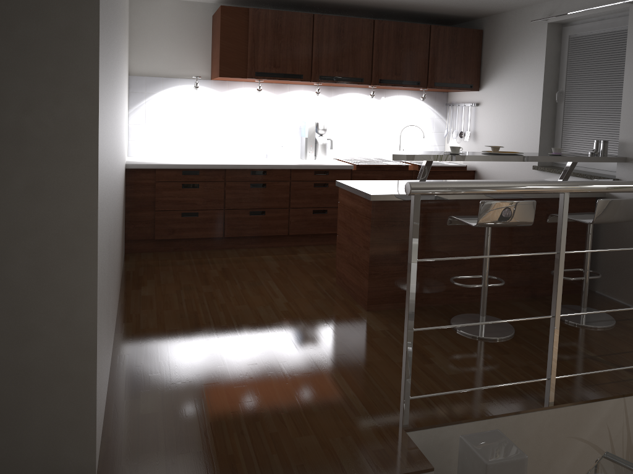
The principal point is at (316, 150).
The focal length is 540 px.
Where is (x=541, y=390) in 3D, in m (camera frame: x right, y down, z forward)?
(1.10, 1.18, 2.64)

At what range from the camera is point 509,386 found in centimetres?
267

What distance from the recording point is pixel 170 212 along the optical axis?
4.82 meters

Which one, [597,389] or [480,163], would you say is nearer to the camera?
[597,389]

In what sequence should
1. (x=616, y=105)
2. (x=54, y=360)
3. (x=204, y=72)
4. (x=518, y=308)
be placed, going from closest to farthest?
(x=54, y=360)
(x=518, y=308)
(x=616, y=105)
(x=204, y=72)

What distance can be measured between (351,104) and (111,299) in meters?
3.69

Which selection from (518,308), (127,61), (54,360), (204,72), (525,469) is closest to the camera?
(54,360)

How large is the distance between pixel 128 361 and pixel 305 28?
3289 millimetres

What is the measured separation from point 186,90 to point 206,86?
0.20m

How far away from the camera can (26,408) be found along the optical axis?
5.97ft

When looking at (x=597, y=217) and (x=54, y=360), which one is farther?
(x=597, y=217)

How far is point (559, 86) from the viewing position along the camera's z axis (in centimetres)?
478

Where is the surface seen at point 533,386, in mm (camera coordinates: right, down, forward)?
(1077, 1173, 2684)

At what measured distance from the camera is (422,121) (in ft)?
20.4

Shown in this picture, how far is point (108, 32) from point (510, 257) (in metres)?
3.10

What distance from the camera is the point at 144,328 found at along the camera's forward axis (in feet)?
10.5

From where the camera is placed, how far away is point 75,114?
1.79 metres

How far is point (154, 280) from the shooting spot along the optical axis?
407 centimetres

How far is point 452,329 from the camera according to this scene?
132 inches

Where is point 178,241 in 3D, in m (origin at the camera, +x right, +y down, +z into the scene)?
(-1.24, 0.82, 4.89)

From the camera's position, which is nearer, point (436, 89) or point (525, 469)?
point (525, 469)

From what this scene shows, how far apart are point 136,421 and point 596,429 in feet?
7.02

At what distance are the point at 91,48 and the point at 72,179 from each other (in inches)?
17.3
